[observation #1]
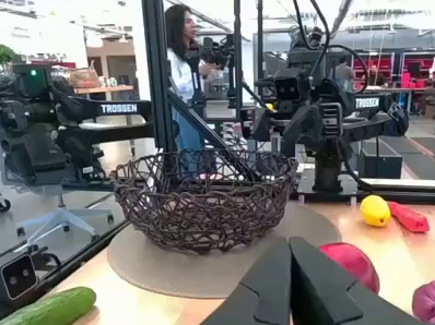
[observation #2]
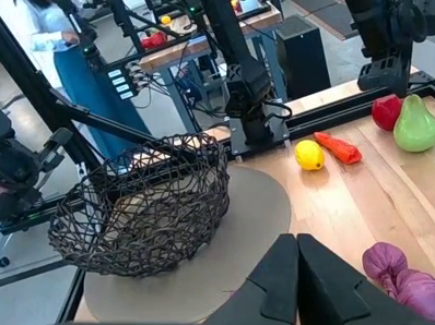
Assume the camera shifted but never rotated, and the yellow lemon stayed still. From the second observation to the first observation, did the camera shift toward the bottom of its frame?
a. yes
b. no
b. no

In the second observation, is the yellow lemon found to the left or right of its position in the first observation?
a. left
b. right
a. left

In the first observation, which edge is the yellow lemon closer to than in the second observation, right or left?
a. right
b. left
a. right

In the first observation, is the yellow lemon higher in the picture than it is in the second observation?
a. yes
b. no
b. no

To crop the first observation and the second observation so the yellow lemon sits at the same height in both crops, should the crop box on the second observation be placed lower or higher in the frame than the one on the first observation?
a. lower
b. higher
b. higher

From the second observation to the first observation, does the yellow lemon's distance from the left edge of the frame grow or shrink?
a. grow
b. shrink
a. grow

